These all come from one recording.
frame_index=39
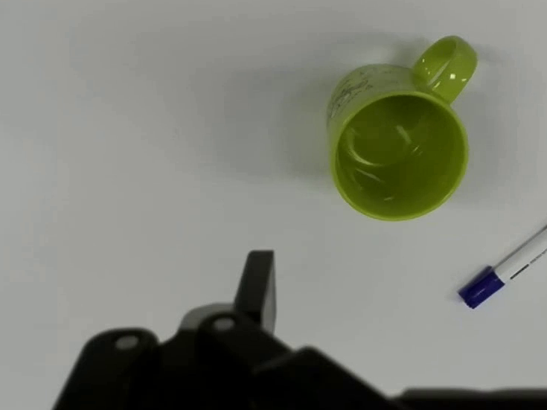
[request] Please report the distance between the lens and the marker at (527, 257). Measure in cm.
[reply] Close to 45 cm.
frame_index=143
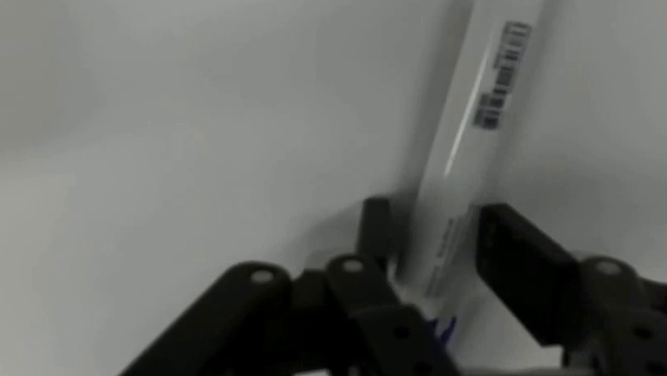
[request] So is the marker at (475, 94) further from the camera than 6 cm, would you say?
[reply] Yep
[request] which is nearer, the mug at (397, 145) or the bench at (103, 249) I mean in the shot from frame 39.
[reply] The mug is nearer.
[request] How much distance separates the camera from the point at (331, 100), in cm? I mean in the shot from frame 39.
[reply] Its depth is about 41 cm.
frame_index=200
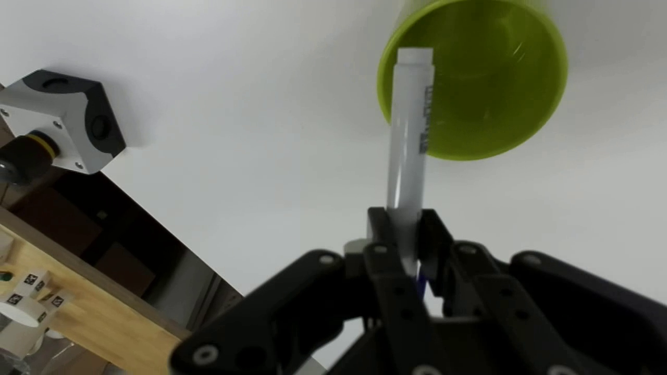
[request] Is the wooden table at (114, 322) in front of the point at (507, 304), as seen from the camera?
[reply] Nope
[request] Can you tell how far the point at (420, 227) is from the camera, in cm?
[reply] Estimated at 16 cm.
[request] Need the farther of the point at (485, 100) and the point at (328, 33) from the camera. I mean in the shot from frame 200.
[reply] The farther one is the point at (328, 33).
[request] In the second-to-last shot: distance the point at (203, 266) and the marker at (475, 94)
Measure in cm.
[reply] 9 cm or so.
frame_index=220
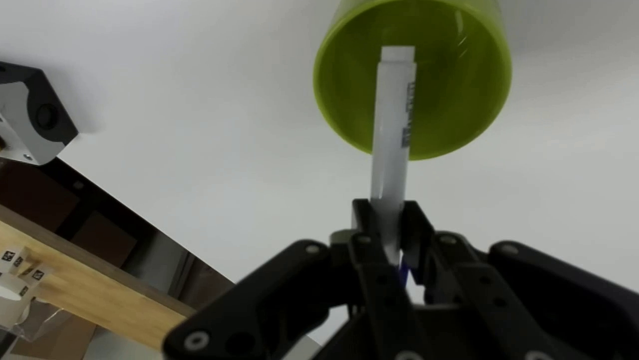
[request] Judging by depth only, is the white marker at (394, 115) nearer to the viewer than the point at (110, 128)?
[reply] Yep
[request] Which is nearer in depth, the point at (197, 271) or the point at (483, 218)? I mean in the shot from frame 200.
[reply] The point at (483, 218) is closer to the camera.
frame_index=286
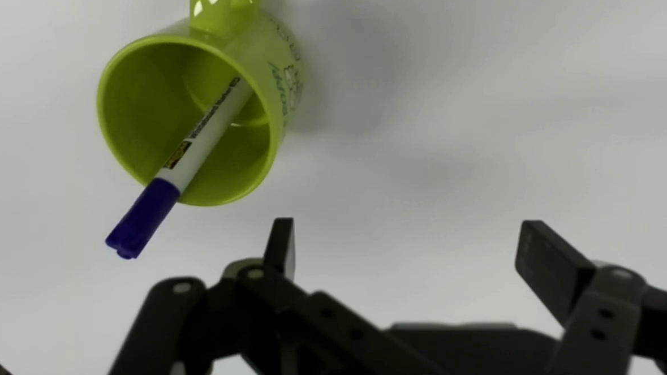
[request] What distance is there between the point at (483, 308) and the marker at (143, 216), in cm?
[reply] About 30 cm.
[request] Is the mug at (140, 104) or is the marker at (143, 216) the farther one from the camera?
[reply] That would be the mug.
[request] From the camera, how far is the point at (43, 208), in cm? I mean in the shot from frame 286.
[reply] I'd say 36 cm.
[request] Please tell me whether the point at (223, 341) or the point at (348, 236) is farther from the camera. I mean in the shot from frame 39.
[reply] Looks like the point at (348, 236).
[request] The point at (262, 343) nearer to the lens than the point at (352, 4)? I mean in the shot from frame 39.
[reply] Yep
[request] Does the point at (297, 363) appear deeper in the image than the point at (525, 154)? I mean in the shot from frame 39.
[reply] Nope
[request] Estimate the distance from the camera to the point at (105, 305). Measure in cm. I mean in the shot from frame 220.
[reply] About 112 cm from the camera.
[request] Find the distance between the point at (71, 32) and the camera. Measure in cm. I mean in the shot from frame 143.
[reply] The point at (71, 32) sits about 15 cm away.
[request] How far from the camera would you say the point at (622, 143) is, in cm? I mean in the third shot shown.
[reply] About 28 cm.
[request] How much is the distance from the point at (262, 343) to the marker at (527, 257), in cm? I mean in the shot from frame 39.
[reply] approx 40 cm
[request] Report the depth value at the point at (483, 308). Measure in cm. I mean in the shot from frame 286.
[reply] Around 37 cm.
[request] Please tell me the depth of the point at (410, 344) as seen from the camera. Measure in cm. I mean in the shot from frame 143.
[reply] It's about 9 cm away.
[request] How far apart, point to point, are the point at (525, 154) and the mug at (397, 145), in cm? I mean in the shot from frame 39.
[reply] About 10 cm, straight-line.
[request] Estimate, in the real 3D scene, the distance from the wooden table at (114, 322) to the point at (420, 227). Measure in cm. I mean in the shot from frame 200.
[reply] 113 cm or so.
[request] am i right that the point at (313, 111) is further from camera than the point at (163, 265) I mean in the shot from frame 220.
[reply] Nope
